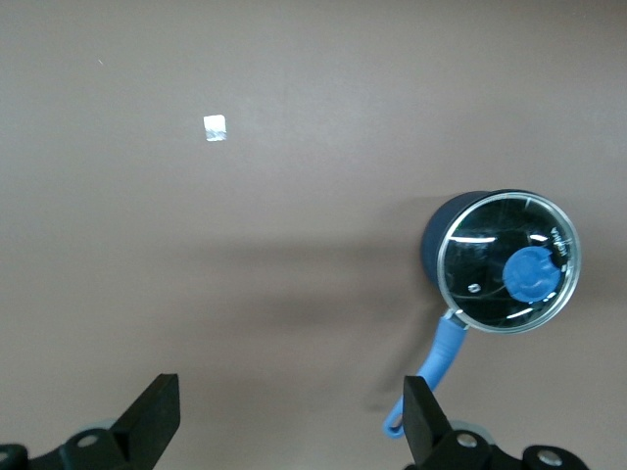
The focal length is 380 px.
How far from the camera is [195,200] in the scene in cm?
50.3

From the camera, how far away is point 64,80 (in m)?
0.473

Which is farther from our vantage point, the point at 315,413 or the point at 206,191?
the point at 315,413

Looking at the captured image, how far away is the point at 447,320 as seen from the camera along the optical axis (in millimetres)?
467

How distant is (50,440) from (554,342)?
2.478 ft

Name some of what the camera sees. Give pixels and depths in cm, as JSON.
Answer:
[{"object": "small pale scrap", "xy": [215, 128], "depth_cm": 48.9}, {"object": "pot", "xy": [436, 260], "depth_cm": 44.7}]

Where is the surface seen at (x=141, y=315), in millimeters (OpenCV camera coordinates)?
(-244, 107, 527)

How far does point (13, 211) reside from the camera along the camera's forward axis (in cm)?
49.7

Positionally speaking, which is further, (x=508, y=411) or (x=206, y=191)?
(x=508, y=411)

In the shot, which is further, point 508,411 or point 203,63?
point 508,411

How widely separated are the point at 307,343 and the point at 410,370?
0.520 feet

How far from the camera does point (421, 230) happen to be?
521 millimetres

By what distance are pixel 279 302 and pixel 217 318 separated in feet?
0.299

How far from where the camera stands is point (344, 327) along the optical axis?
1.773 ft

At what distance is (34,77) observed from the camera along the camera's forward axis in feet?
1.546

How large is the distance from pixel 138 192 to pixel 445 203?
409 mm

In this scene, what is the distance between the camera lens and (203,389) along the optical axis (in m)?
0.549

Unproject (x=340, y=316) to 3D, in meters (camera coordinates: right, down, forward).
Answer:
(0.034, 0.110, 0.537)
